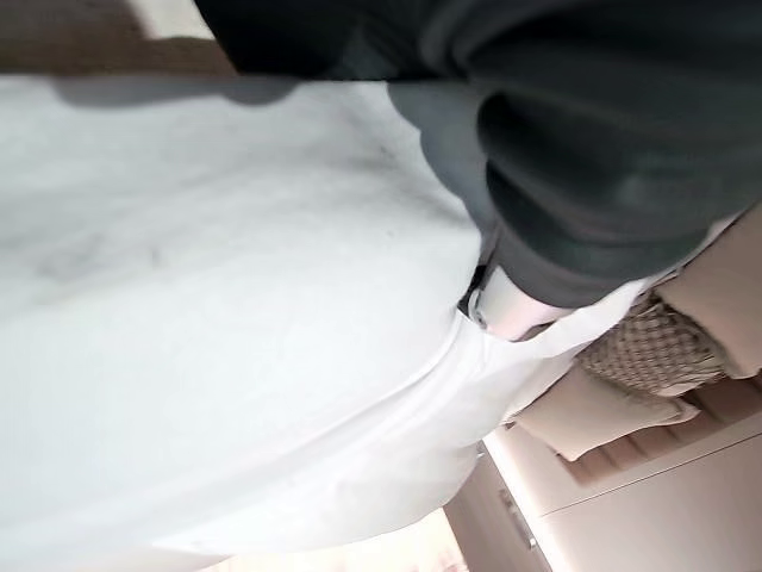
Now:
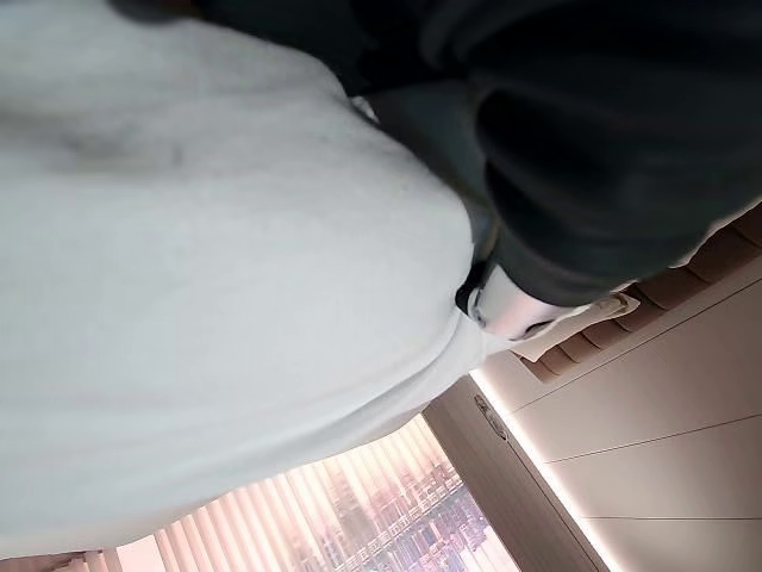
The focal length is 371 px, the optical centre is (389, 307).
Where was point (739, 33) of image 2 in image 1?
on the gripper
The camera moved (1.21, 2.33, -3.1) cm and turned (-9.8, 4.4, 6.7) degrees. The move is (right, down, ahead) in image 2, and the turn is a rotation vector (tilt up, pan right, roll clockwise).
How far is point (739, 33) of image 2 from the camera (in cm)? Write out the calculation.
Match in image 1: it moves with the camera, so can't triangulate
Depth ≈ 10.4 cm
